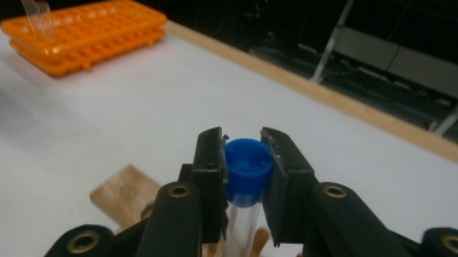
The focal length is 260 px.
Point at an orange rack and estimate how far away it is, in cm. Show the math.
Pixel: (102, 29)
Endpoints: (17, 50), (162, 23)
Span in pixels = √((162 - 17)² + (50 - 23)²) = 147 px
Actual span ≈ 23.8 cm
Distance from the camera = focal length × actual span / span in pixels = 260 × 23.8 / 147 = 42.1 cm
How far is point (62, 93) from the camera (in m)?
0.369
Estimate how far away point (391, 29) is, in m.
1.592
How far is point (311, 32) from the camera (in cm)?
191.4
